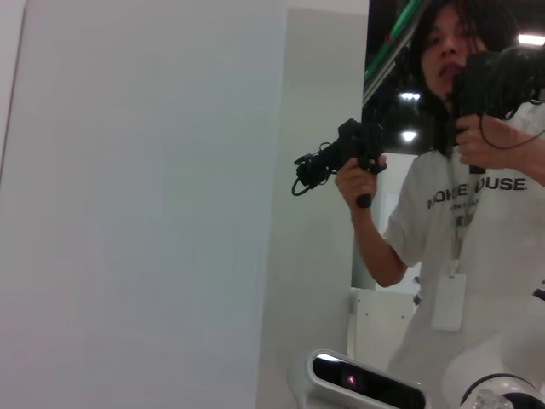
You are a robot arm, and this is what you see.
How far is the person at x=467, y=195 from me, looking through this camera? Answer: 0.99 m
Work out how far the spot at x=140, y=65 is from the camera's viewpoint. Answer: 0.77 m
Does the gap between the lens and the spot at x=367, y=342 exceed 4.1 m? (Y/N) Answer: N
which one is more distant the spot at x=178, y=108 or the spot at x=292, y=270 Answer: the spot at x=292, y=270
